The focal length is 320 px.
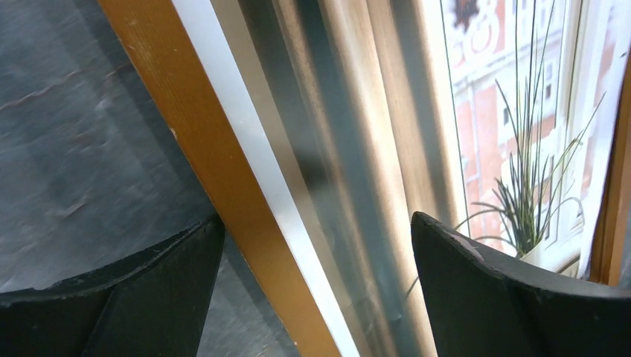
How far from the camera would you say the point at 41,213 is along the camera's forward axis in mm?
119

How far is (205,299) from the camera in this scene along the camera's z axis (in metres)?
0.124

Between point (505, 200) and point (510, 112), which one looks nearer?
point (510, 112)

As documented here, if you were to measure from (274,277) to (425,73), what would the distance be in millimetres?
138

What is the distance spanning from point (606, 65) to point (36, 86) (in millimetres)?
367

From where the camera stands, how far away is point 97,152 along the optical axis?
122mm

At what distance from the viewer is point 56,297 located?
0.057 metres

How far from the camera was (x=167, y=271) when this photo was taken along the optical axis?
9.3 cm

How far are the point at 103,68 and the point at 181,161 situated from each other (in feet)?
0.142

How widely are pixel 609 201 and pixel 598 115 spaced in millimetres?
99

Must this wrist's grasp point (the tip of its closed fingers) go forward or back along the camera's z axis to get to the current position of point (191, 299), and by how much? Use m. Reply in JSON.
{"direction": "back", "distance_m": 0.039}

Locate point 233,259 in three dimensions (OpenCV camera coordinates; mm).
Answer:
(-44, 40, 162)

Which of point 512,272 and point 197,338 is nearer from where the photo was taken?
point 512,272

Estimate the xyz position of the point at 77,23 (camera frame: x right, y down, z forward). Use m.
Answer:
(-0.083, -0.053, 0.109)

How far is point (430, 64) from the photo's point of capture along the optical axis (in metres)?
0.178

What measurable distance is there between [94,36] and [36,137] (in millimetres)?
41

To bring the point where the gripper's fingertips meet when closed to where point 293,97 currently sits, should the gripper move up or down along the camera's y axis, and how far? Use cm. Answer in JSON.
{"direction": "up", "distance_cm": 5.6}

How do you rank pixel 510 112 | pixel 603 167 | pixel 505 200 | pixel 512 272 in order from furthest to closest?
pixel 603 167 > pixel 505 200 > pixel 510 112 > pixel 512 272

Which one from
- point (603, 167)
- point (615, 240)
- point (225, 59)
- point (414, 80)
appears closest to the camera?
point (225, 59)

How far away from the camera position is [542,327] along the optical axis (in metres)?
0.061

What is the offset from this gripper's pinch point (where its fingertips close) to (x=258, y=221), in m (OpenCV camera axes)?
(-0.028, 0.002, 0.006)

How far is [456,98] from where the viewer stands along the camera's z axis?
195 mm

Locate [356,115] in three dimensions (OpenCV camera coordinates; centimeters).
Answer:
(1.8, -3.3, 16.5)

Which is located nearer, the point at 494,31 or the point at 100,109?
the point at 100,109

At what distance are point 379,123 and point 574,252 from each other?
299mm

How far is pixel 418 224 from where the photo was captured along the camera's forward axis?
136 millimetres

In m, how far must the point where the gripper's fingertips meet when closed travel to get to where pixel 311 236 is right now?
0.028
